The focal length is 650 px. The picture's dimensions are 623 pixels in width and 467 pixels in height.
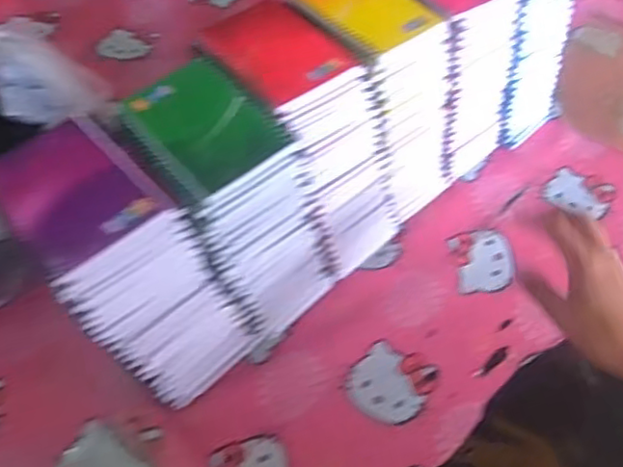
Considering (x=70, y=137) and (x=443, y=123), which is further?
(x=443, y=123)

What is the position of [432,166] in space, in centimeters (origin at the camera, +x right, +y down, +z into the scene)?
(14.1, -7.8, 72.8)

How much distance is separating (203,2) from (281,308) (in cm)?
61.2

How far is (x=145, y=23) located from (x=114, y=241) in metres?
0.69

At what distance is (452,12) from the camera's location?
57.1 cm

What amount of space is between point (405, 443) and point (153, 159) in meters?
0.34

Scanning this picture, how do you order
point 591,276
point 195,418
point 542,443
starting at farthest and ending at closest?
point 195,418, point 542,443, point 591,276

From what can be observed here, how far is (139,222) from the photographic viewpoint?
18.45 inches

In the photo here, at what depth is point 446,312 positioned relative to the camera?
2.216ft

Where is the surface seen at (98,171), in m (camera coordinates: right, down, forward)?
(-0.144, -0.046, 0.495)

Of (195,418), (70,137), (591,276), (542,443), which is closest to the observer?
(591,276)

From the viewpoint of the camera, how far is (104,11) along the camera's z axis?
1.09 m

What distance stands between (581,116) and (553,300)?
463mm

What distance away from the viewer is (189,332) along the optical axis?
1.931 ft

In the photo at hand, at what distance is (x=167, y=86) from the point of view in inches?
21.78

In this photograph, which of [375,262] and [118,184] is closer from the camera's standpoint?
[118,184]

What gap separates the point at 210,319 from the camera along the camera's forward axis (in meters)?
0.60

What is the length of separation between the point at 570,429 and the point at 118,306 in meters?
0.40

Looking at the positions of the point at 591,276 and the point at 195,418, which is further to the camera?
the point at 195,418

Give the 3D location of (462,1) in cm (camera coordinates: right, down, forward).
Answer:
(14.1, -21.8, 57.5)

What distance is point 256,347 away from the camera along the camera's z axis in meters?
0.69

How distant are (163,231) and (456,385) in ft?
1.05

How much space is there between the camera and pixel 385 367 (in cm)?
65.2
